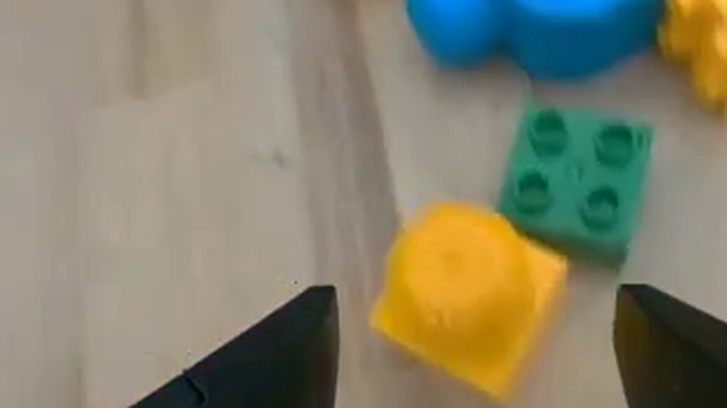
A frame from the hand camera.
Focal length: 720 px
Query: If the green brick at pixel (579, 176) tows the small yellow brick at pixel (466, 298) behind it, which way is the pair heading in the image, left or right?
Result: Right
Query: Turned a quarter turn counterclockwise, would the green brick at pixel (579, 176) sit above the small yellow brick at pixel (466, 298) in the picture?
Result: Yes
